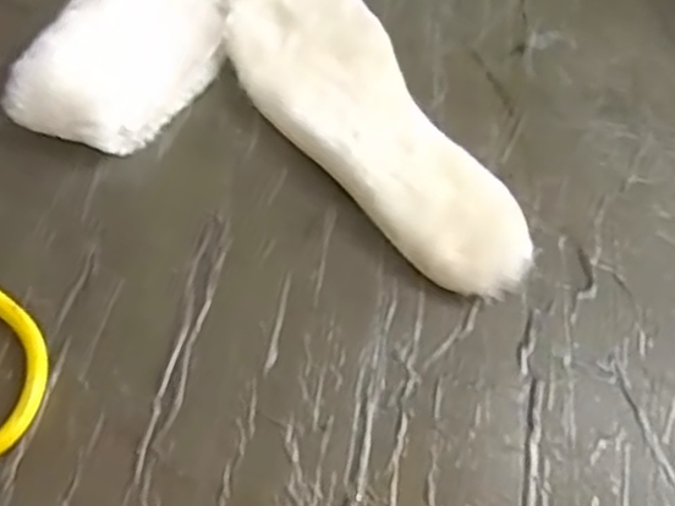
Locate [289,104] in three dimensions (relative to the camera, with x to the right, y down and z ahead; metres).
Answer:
(-0.029, -0.090, 0.480)

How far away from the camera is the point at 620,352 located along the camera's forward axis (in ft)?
1.36

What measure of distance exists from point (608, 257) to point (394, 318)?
0.12 m

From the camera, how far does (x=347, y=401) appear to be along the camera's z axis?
0.41 metres

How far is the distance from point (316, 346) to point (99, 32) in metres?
0.23

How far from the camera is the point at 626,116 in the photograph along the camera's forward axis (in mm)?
485

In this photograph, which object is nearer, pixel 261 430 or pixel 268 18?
pixel 261 430

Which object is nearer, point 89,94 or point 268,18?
point 89,94

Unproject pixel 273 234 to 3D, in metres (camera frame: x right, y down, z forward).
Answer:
(-0.036, -0.011, 0.455)

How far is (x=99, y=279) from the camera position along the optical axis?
0.45 m

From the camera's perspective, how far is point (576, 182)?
0.47 m

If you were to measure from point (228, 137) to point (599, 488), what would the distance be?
281mm

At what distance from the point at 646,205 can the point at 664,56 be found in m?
0.12

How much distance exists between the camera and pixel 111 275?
446 millimetres

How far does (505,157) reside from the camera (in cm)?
47.7

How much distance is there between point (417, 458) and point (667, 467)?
0.383 feet

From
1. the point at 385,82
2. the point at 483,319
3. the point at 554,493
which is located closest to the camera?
the point at 554,493

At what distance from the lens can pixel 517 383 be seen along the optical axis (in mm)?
408

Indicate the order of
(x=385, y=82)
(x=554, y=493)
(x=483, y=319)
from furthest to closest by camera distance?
(x=385, y=82) → (x=483, y=319) → (x=554, y=493)

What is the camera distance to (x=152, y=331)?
1.404 ft

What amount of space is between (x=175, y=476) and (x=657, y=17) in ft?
1.36

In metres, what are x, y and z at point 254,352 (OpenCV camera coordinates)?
(-0.043, 0.051, 0.420)

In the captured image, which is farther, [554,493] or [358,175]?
[358,175]
